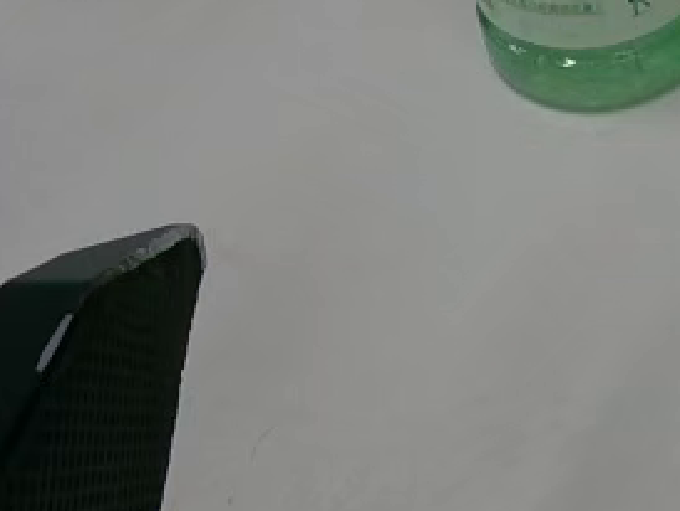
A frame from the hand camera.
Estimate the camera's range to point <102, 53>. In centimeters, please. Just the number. 31.9
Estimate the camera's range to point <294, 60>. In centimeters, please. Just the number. 29.0
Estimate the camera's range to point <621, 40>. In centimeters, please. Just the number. 22.1
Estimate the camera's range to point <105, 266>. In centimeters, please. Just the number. 8.0
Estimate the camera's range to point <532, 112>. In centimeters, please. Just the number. 25.2
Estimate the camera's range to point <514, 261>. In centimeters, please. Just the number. 22.8
